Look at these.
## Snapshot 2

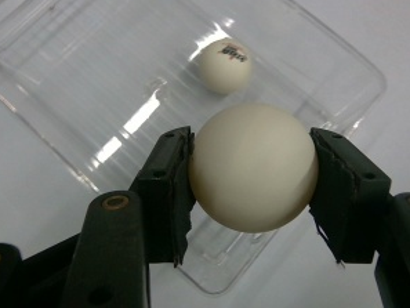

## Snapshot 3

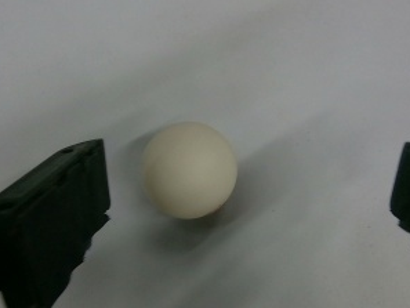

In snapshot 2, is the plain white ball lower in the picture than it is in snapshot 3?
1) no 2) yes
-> 1
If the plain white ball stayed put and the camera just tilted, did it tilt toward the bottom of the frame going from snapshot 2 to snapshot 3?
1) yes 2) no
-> 2
